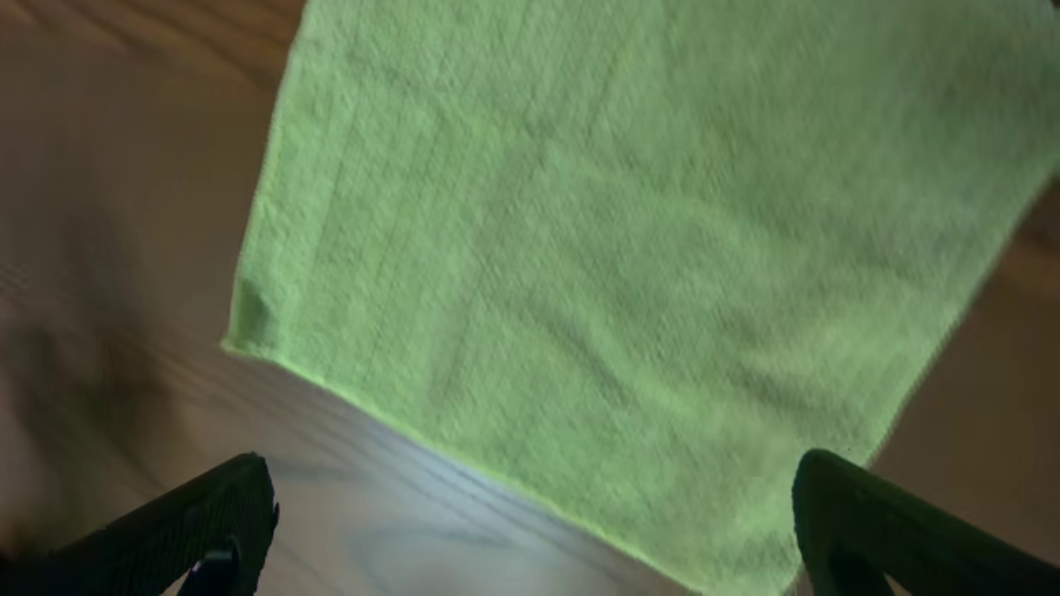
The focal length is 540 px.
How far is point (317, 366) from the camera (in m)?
0.287
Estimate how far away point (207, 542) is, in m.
0.080
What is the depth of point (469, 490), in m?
0.268
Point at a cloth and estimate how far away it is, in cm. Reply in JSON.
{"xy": [630, 249], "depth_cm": 22.8}
